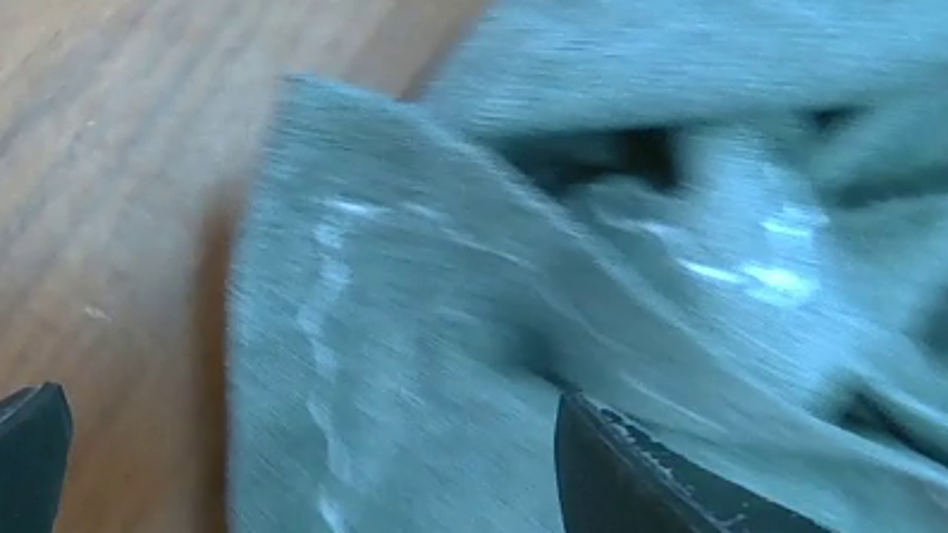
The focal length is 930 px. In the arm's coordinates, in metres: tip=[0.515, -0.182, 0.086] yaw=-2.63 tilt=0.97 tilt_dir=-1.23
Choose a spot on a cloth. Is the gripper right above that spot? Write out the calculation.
Cloth: pixel (686, 190)
Spot straight below the gripper: (272, 401)
Offset right in the image ≈ 0.073 m
Offset up in the image ≈ 0.039 m
Image right, in the arm's axes = (cos(yaw), sin(yaw)) = (cos(-2.63), sin(-2.63)) = (-0.872, -0.490)
Image up, in the arm's axes = (-sin(yaw), cos(yaw)) = (0.490, -0.872)
Move = offset right × image right + offset up × image up = 0.073 × (-0.872, -0.490) + 0.039 × (0.490, -0.872) = (-0.045, -0.070) m
Target = tip + move = (0.515, -0.182) + (-0.045, -0.070) = (0.470, -0.252) m
Length of the move = √((-0.045)² + (-0.070)²) = 0.083 m
Lined up (within 0.02 m)? 0.083 ≥ 0.02, so no
